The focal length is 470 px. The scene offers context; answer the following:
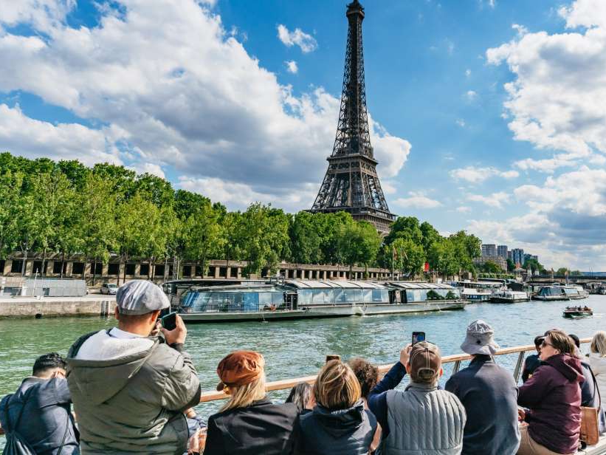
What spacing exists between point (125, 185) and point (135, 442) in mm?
64704

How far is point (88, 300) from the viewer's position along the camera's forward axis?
34769 mm

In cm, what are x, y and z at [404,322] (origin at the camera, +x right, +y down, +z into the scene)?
(845, 785, 3802)

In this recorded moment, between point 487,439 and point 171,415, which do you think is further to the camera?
point 487,439

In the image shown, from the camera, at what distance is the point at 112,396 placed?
2530 mm

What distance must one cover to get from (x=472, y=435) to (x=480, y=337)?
29.3 inches

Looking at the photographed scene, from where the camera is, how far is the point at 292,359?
1946cm

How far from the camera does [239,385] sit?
9.17 feet

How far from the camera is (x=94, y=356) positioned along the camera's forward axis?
2514 mm

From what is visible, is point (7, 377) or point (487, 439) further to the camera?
point (7, 377)

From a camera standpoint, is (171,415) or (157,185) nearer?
(171,415)

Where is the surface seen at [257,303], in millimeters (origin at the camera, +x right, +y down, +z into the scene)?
(-3355, 5744, 35465)

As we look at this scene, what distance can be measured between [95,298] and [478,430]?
3798 centimetres

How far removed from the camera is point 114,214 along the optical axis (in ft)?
160

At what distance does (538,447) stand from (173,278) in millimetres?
56739

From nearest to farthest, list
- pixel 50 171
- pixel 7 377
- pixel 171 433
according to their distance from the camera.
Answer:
pixel 171 433 → pixel 7 377 → pixel 50 171

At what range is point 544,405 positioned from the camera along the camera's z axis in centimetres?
391

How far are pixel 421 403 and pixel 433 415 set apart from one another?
0.11m

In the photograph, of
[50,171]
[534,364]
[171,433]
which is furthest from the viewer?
[50,171]

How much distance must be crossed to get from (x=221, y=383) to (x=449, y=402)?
1587 millimetres

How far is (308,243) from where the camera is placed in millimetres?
78993

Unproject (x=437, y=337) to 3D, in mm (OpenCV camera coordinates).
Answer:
(8561, 7023, 29086)

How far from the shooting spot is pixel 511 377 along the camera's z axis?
360 centimetres
